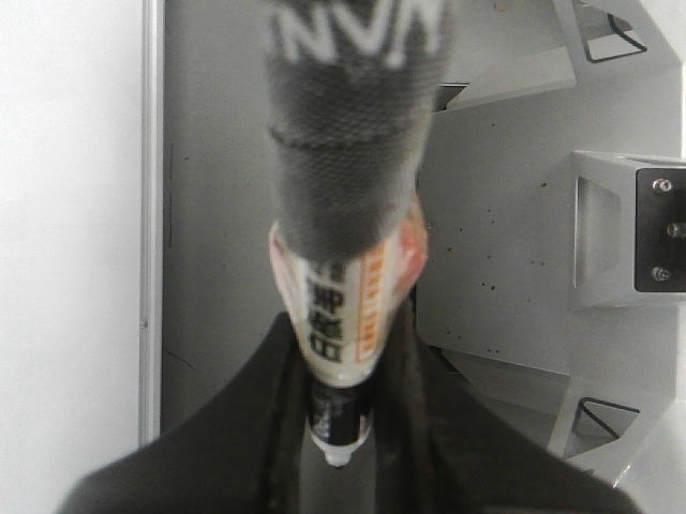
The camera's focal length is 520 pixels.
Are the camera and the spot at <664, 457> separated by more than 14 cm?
Yes.
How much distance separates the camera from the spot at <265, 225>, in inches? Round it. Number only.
43
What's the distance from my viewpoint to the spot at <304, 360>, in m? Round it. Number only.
0.10
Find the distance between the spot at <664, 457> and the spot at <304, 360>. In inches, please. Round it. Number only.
14
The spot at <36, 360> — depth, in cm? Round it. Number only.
31
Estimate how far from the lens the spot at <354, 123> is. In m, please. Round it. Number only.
0.06
